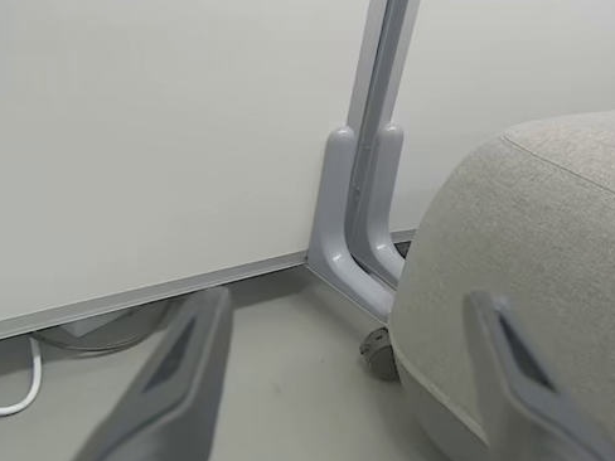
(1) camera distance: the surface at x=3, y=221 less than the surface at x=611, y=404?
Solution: no
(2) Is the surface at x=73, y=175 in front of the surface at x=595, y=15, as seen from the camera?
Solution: yes
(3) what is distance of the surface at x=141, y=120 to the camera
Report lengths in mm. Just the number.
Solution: 573
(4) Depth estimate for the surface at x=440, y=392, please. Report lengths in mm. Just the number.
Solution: 508
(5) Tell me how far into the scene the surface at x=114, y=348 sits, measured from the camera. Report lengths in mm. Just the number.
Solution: 681
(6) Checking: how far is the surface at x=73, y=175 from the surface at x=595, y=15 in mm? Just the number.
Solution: 761
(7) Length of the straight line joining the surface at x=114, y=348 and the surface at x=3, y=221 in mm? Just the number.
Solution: 200
